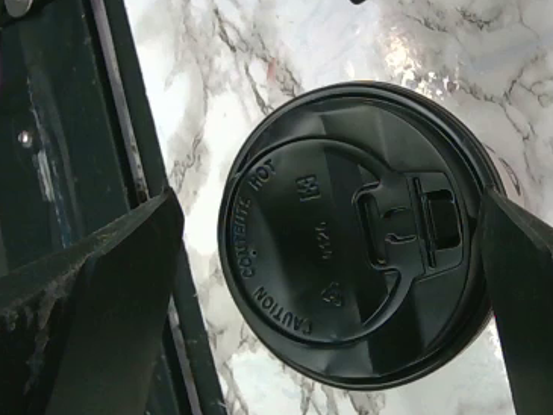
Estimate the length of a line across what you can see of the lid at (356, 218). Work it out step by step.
Physical size ≈ 8.7 cm
Edge pixels: (347, 388), (364, 82)
Size in pixels = √((364 - 347)² + (388 - 82)²) = 306 px
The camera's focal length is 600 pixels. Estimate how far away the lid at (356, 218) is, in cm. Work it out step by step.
Depth = focal length · physical size / size in pixels = 600 · 8.7 / 306 = 17.1 cm
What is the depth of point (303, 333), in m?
0.168
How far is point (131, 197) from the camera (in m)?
0.379
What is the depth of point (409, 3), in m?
0.294
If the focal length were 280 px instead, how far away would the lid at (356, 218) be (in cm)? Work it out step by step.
Depth = focal length · physical size / size in pixels = 280 · 8.7 / 306 = 8.0 cm
